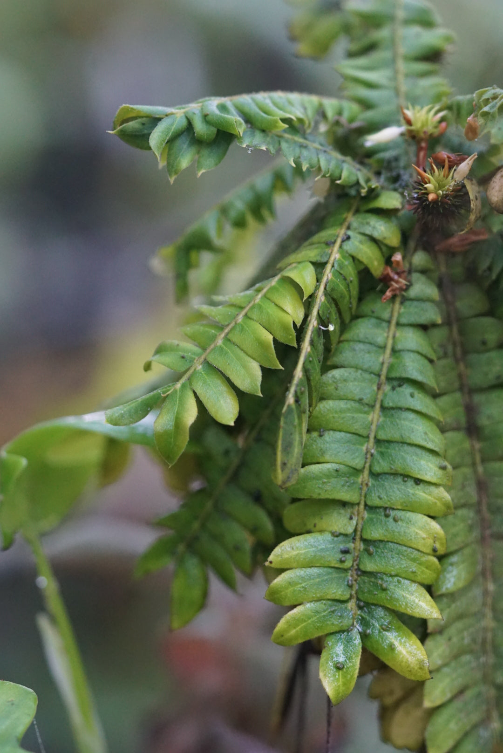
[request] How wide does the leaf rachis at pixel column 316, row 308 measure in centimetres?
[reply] 0.1 centimeters
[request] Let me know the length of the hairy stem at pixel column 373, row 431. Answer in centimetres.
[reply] 5.0 centimeters
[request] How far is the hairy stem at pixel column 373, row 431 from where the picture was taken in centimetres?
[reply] 10.6 centimeters
